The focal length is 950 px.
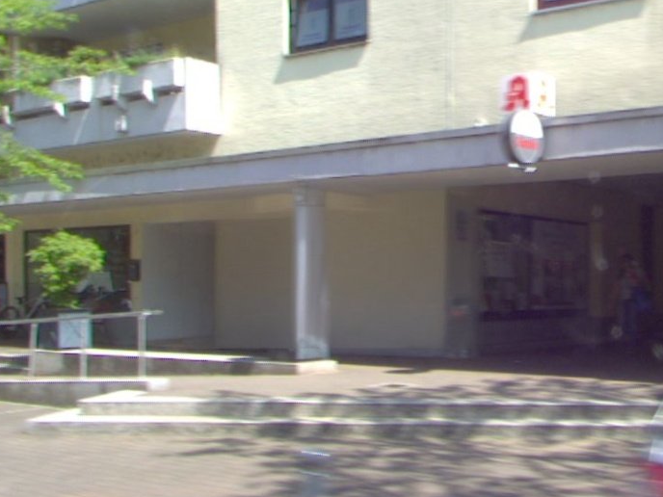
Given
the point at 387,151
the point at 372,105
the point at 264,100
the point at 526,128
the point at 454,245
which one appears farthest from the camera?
the point at 264,100

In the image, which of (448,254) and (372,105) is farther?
(372,105)

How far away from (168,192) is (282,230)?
2.25 m

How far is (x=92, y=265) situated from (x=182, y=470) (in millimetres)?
9047

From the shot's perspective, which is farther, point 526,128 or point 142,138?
point 142,138

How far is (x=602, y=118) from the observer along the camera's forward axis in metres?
11.1

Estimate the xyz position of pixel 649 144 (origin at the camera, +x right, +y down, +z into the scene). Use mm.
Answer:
(3684, -1183, 10622)

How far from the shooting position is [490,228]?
16853 millimetres

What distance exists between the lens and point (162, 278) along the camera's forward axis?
68.0 ft

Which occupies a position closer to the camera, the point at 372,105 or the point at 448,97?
the point at 448,97

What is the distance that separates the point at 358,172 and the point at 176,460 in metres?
6.26

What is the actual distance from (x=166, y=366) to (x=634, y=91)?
25.4 feet

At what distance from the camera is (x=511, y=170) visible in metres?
12.7

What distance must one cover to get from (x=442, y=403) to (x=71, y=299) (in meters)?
8.80

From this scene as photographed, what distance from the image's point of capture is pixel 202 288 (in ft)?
70.4

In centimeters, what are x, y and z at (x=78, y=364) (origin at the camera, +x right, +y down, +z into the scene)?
(-386, 176, 1582)

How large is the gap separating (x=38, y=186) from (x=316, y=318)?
27.4 feet

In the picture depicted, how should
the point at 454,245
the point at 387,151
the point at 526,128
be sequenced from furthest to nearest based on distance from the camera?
the point at 454,245
the point at 387,151
the point at 526,128

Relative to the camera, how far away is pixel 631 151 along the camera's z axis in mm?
10803

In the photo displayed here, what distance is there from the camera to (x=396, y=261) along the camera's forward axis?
16.2 metres

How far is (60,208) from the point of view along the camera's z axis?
20.3 meters

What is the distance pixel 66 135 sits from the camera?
20.9 m

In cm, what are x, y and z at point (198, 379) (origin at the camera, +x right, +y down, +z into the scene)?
(-171, 167, 1298)
